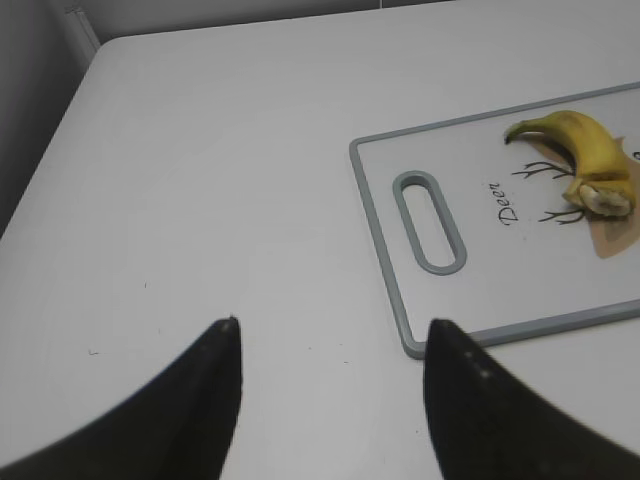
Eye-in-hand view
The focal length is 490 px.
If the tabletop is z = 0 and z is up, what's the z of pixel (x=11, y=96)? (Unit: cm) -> 4.4
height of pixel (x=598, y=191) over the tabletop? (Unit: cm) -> 2.8
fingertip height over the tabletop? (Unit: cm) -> 22.1
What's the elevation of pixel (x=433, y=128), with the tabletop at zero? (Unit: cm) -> 0.0
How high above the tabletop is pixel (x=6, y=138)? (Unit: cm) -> 2.4
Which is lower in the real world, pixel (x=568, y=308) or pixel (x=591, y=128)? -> pixel (x=568, y=308)
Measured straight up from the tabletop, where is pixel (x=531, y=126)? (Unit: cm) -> 2.2
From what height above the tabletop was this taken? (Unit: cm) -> 33.4
